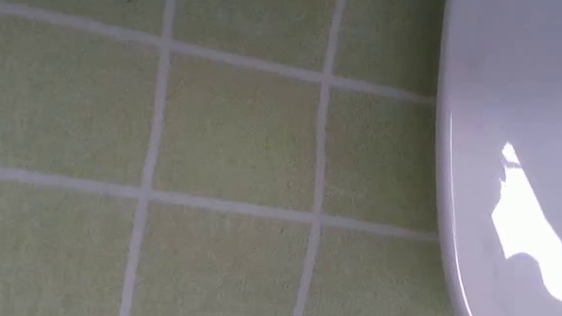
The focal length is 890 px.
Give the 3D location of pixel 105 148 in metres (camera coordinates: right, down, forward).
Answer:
(-0.044, -0.002, 0.222)

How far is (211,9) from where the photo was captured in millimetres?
235

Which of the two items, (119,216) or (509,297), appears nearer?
(119,216)

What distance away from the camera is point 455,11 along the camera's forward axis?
0.242 meters

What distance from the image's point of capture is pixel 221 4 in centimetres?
23.6

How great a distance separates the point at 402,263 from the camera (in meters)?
0.258

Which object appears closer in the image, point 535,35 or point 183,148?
point 183,148

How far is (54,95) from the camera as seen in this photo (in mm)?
217

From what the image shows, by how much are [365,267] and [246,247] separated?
3.7 centimetres

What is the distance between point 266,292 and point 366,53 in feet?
0.241

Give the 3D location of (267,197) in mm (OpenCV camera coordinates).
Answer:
(-4, 11, 241)

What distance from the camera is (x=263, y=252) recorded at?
240 mm

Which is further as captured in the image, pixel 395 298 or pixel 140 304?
pixel 395 298

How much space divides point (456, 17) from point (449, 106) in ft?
0.079

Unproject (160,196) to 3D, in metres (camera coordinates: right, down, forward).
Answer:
(-0.031, 0.010, 0.228)

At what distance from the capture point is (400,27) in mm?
259

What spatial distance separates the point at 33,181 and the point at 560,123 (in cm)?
15.7

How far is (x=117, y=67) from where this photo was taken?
224 mm

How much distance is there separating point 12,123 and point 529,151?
0.150 m

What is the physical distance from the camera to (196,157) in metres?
0.232

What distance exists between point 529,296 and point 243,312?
0.286ft
